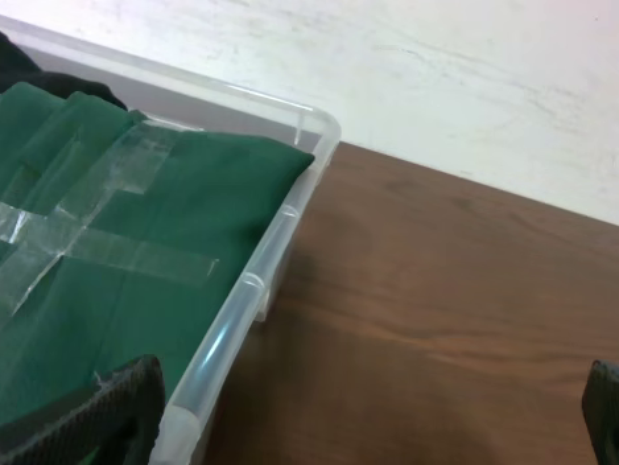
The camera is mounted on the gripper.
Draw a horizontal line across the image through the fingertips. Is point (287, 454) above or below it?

below

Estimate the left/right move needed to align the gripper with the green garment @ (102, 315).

left 93 millimetres

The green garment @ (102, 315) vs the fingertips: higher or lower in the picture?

higher

